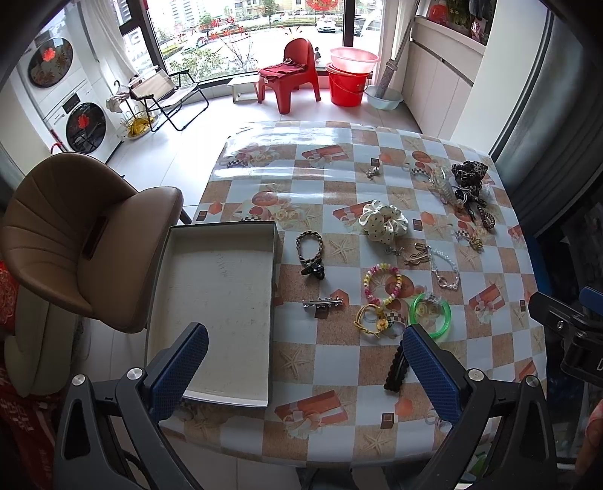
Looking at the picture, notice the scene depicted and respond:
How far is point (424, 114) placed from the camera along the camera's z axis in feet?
3.90

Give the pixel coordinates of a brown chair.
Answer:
[75, 241]

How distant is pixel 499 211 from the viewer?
0.43m

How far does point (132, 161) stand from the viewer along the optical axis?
1446 mm

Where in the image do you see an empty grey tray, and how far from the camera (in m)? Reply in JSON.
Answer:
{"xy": [215, 302], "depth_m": 0.360}

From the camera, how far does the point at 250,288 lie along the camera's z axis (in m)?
0.37

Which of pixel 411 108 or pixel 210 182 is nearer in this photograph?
pixel 210 182

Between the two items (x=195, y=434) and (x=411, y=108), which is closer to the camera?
(x=195, y=434)

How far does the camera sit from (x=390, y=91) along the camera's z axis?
144.3 centimetres

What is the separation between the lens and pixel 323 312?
355mm

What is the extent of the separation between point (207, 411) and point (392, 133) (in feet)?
2.39

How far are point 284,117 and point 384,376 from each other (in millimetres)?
1730

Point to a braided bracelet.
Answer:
[310,247]

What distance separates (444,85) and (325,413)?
1.52 meters

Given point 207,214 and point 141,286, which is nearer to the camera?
point 207,214

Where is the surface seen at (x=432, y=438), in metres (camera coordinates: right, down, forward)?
(0.203, 0.287, 0.243)

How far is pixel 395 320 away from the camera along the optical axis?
341 millimetres

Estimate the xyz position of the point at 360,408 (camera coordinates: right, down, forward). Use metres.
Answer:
(0.083, 0.222, 0.285)

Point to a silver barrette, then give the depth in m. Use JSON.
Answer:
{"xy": [323, 302], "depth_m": 0.355}

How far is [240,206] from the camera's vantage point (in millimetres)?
448

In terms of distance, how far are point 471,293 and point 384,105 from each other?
5.630ft
